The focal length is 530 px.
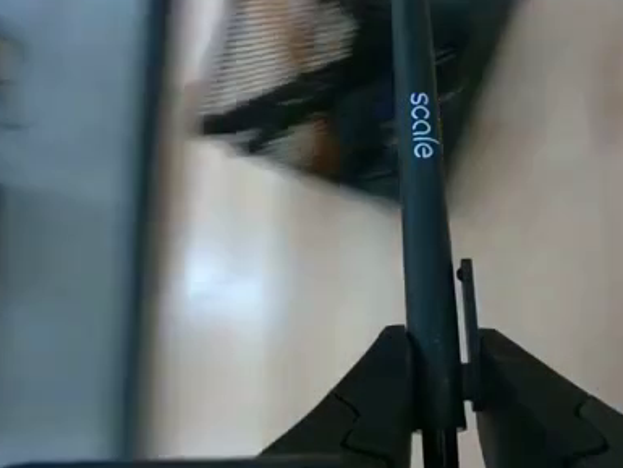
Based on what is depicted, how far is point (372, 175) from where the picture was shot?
0.985 ft

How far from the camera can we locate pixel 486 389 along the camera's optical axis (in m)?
0.08

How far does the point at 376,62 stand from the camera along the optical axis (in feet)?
0.94

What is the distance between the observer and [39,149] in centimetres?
236.6

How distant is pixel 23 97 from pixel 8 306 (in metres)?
0.90

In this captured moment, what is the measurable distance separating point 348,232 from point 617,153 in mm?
161

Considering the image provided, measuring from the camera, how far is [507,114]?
28.1cm

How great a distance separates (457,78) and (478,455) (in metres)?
0.20

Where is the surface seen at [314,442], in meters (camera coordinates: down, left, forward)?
(0.024, 0.000, 0.060)

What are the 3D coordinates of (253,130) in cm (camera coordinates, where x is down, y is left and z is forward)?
(-5.8, 3.1, 30.8)

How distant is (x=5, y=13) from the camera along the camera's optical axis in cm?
267.7

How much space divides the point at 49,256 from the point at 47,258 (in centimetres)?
1.2

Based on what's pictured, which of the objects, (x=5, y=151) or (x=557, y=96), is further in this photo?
(x=5, y=151)

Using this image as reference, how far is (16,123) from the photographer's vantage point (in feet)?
8.16

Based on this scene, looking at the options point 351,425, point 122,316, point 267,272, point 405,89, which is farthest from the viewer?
point 122,316

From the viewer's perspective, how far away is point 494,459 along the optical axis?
80mm

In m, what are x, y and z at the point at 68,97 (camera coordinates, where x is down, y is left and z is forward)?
(-0.541, 0.955, 2.300)

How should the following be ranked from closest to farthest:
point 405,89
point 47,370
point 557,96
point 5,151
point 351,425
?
point 351,425
point 405,89
point 557,96
point 47,370
point 5,151

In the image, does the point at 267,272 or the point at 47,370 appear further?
the point at 47,370

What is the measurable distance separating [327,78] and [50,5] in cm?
260.5

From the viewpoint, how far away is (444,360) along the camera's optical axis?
0.09 metres

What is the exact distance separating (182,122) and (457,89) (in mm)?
242

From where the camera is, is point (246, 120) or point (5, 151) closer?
point (246, 120)
